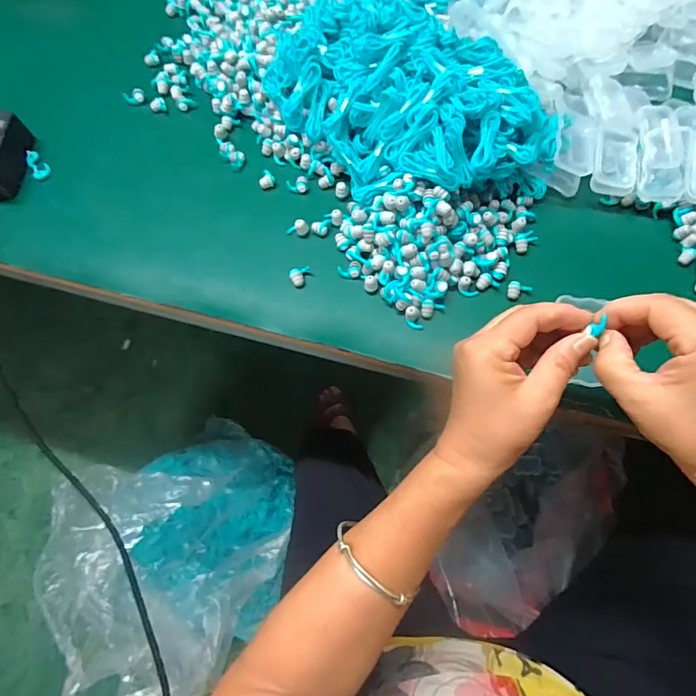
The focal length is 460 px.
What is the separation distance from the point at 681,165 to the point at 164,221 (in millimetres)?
469

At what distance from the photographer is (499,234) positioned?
39.4 centimetres

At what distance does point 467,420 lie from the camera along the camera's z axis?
0.888 ft

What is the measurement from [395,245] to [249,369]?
2.675 ft

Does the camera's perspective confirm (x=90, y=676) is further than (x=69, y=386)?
No

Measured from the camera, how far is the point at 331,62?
0.422 meters

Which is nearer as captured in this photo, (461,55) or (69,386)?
(461,55)

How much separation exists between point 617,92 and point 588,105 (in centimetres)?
2.5

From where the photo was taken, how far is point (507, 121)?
1.243 feet

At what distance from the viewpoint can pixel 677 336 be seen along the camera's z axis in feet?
0.755

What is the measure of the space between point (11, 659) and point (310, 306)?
1185 millimetres

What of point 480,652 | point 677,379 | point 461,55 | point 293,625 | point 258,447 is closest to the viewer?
point 677,379

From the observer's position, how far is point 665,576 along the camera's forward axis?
461mm

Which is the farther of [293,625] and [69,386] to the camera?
[69,386]

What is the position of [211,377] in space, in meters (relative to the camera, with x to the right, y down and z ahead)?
(-0.337, 0.077, 1.183)

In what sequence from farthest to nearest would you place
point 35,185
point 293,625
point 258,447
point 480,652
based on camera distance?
1. point 258,447
2. point 35,185
3. point 480,652
4. point 293,625

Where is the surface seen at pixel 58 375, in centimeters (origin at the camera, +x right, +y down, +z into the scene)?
(-73.0, 7.3, 122.7)

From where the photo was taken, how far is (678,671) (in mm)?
420

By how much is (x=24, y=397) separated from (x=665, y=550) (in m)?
1.367

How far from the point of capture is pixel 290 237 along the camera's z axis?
1.413 feet

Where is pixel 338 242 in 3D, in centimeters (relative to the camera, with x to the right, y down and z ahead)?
(-0.7, -9.2, 41.3)

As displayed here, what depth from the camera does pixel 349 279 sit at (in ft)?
1.322

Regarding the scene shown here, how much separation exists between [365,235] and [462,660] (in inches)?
14.02
